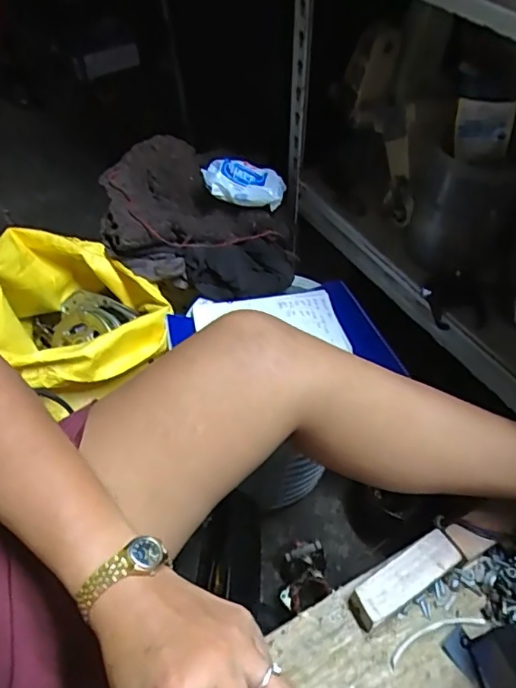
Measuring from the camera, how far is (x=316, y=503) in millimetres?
990

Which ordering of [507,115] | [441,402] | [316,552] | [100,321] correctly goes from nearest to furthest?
[441,402] < [507,115] < [100,321] < [316,552]

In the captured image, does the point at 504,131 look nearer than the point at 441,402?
No

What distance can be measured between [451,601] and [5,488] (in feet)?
1.578

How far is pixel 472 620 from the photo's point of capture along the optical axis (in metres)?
0.554

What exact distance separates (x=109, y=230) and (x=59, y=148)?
3.671 feet

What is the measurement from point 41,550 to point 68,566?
0.021 metres

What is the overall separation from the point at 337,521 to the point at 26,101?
1683 mm

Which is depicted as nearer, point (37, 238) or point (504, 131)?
point (504, 131)

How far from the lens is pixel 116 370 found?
0.679m

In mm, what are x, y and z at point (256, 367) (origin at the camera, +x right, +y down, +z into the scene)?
(-2, 19, 429)

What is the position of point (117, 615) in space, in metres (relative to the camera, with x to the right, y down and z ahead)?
(-0.080, 0.153, 0.293)

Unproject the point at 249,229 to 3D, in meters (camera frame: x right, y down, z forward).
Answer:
(-0.014, -0.178, 0.807)

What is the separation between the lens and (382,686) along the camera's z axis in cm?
52.0

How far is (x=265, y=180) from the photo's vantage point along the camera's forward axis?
2.539ft

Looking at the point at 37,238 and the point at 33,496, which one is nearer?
the point at 33,496

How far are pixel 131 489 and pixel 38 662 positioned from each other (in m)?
0.135

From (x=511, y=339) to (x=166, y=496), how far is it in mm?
508

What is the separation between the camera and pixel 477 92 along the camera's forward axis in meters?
0.625

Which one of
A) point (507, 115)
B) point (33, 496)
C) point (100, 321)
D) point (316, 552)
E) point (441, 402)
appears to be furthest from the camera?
point (316, 552)

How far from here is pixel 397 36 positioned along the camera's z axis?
2.021 ft

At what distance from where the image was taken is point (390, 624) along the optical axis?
0.555 m

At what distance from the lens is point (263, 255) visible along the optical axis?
2.656 feet
